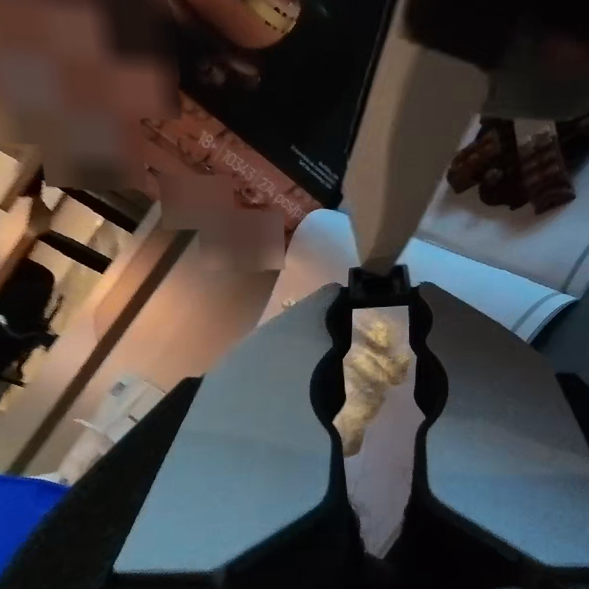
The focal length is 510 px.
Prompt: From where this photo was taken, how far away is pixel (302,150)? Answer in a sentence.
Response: I'd estimate 0.299 m.

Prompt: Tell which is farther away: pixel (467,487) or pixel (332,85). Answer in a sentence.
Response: Pixel (332,85), it's more distant.

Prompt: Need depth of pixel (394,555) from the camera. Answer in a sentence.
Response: That's 0.163 m.

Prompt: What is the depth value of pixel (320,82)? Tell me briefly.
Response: 0.289 m.

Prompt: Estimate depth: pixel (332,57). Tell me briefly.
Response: Close to 0.286 m.

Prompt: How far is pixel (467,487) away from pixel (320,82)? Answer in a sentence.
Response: The distance is about 0.262 m.

